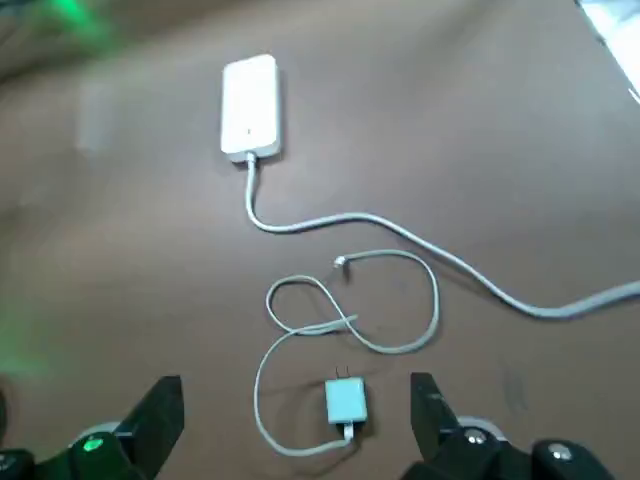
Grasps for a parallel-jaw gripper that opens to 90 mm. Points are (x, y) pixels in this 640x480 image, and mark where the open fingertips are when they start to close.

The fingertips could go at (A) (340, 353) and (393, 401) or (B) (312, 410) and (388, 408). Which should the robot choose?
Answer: B

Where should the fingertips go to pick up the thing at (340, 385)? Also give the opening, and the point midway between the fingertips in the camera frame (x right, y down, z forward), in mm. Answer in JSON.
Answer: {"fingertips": [[322, 414], [378, 408]], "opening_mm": 64, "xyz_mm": [32, 190, 432]}

